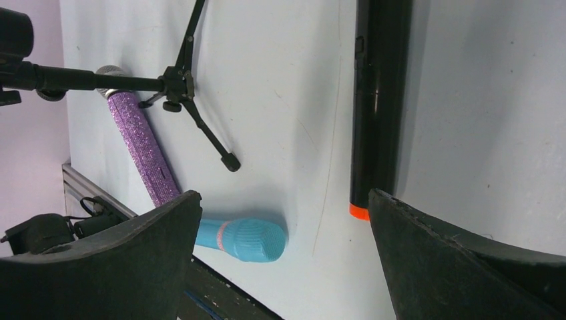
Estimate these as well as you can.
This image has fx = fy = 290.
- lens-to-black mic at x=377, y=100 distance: 19.8cm
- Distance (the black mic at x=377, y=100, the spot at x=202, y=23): 24.7cm
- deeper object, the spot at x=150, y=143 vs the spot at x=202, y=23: the spot at x=150, y=143
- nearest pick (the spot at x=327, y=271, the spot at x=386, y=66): the spot at x=386, y=66
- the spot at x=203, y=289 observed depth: 40.9cm
